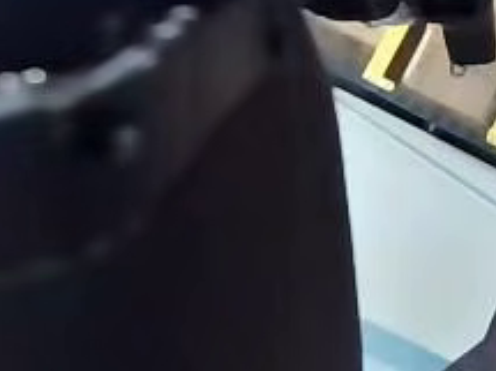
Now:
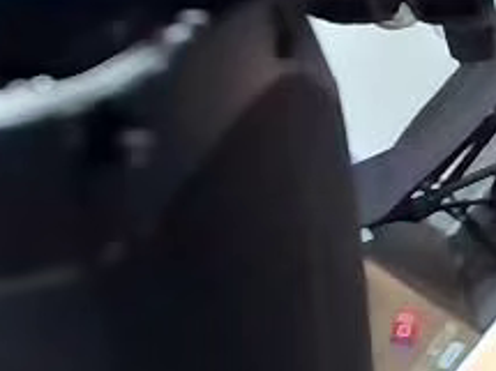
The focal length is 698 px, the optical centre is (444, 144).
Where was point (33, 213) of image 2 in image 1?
on the gripper
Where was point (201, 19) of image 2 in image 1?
on the gripper
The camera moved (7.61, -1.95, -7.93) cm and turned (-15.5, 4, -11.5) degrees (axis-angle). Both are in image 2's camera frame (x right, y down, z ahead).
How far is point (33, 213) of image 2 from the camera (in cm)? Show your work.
Same point in image 1: it moves with the camera, so can't triangulate
Estimated depth ≈ 4.5 cm
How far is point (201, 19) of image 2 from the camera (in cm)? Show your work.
Same point in image 1: it moves with the camera, so can't triangulate
Estimated depth ≈ 5.4 cm
